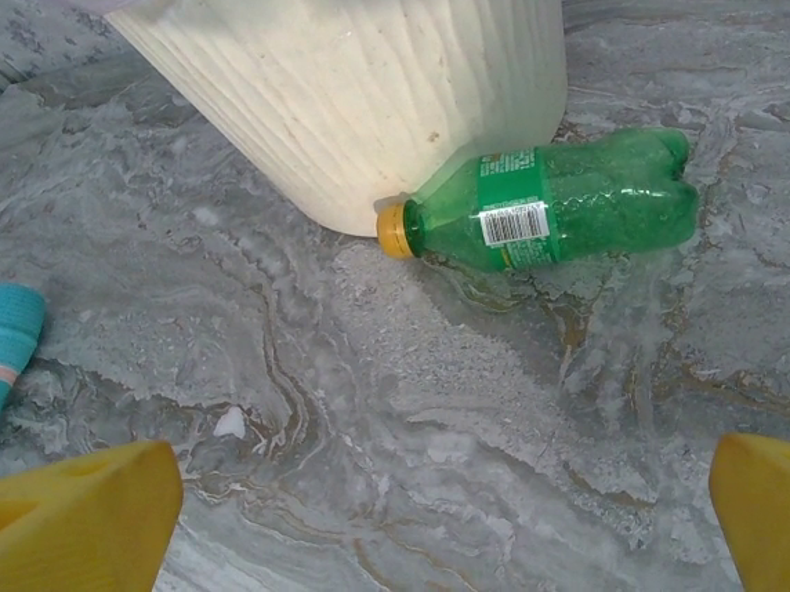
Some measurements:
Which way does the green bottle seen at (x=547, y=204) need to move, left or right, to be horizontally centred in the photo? Left
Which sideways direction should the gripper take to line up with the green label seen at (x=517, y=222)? Right
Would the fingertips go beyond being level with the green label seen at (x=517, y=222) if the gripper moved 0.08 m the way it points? No
